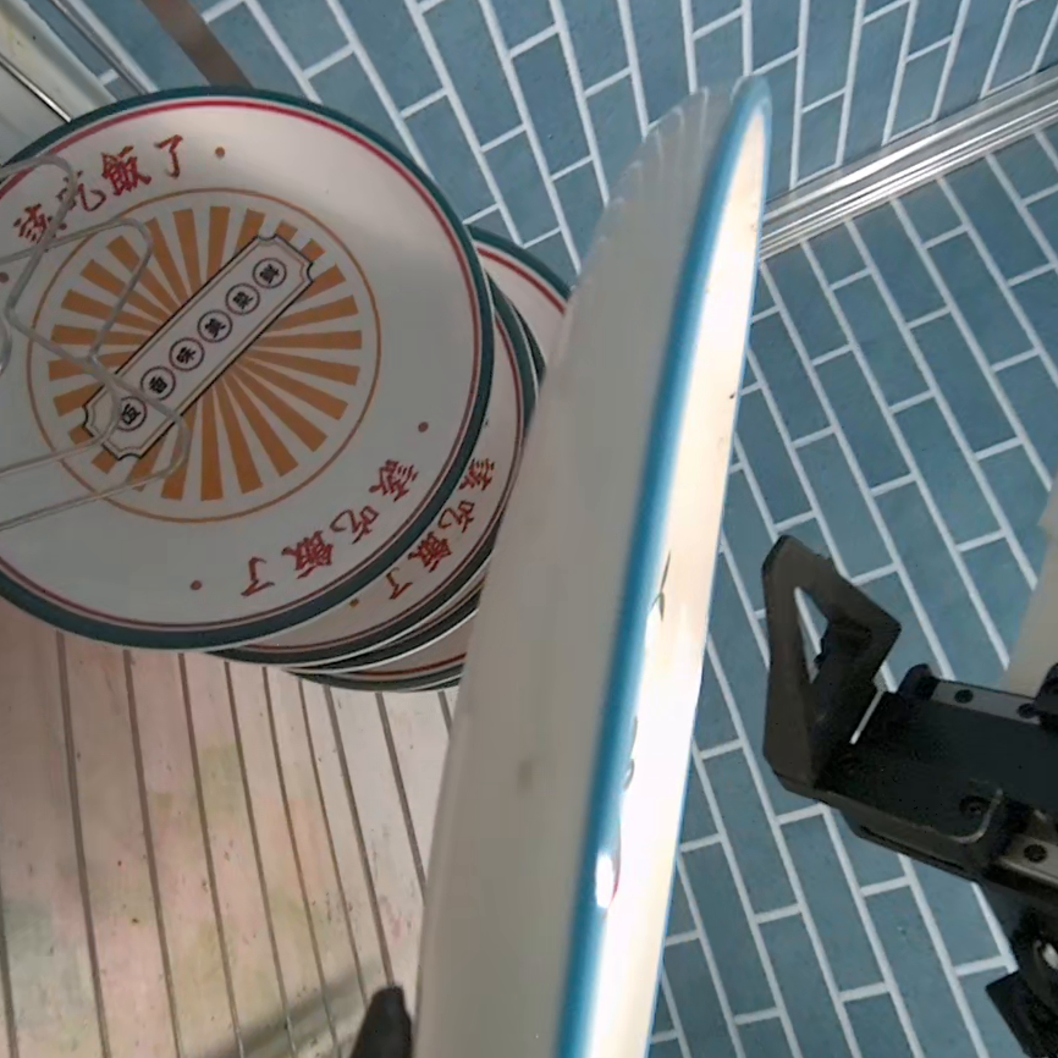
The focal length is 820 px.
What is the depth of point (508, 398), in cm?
30.9
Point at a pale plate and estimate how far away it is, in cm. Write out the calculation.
Location: (304, 315)
Edge pixels: (183, 91), (220, 643)
Size in pixels = √((220 - 183)² + (643 - 91)²) = 553 px
True size ≈ 17.7 cm
Distance from the camera = focal length × true size / size in pixels = 820 × 17.7 / 553 = 26.2 cm
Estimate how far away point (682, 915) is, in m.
0.69
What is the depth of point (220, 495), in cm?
25.2
